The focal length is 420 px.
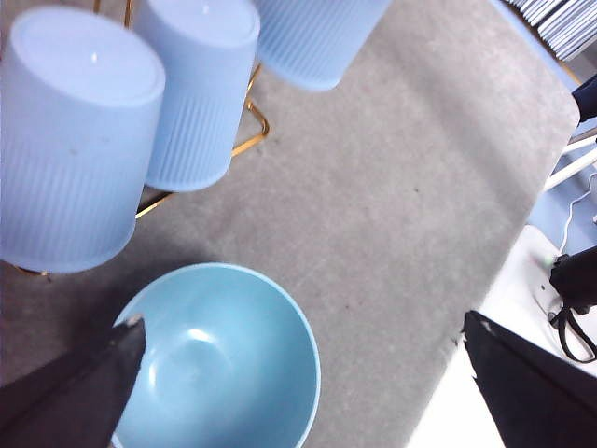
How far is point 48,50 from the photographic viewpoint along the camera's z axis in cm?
15.8

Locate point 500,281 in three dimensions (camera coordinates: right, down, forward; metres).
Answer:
(0.209, 0.061, 0.456)

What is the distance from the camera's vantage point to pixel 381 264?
389mm

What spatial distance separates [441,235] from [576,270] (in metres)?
0.17

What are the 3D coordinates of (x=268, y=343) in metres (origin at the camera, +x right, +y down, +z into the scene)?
(-0.024, 0.078, 0.276)

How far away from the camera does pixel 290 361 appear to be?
26.5 centimetres

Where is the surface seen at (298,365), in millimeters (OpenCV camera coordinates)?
(-5, 87, 262)

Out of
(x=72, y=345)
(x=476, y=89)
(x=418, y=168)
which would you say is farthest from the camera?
(x=476, y=89)

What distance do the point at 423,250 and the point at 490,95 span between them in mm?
331

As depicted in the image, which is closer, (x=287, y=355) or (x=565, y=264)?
(x=287, y=355)

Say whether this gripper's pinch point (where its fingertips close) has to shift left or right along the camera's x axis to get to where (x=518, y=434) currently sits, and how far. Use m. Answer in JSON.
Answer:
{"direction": "right", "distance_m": 0.047}

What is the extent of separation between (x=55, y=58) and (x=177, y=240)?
168mm

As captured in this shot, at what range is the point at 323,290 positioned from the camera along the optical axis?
1.143ft

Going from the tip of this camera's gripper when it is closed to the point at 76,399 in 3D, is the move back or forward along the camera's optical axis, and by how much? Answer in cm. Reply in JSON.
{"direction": "back", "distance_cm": 3.2}

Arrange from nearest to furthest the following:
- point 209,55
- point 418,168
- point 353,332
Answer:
1. point 209,55
2. point 353,332
3. point 418,168

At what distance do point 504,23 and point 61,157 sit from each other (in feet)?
2.67

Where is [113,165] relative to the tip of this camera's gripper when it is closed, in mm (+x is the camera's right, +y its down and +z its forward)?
(-84, -55, 60)

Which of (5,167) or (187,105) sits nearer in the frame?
(5,167)

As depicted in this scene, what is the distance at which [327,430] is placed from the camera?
0.30 metres

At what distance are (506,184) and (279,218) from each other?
0.34 m

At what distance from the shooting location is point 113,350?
104 mm

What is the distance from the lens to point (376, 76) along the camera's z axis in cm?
51.2

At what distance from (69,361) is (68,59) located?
0.12m

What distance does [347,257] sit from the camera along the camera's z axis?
0.37 meters

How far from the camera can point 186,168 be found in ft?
0.84

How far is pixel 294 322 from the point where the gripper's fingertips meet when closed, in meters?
0.15

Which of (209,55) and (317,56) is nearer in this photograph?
(209,55)
